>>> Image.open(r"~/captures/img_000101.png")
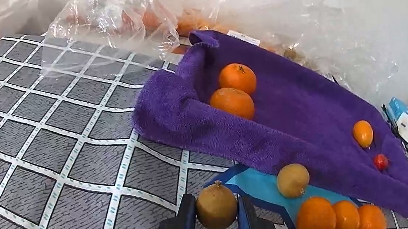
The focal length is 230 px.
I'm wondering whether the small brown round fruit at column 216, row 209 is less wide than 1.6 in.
Yep
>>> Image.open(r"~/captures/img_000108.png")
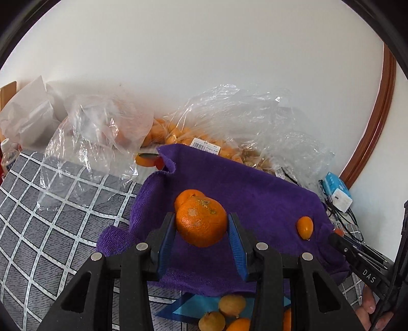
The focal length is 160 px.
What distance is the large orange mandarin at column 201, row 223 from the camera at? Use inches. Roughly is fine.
About 4 in
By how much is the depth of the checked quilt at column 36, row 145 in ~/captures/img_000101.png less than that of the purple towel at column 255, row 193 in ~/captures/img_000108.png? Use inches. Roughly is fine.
6 in
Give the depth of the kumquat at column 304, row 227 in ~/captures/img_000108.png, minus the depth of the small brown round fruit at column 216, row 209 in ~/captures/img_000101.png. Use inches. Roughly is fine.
4 in
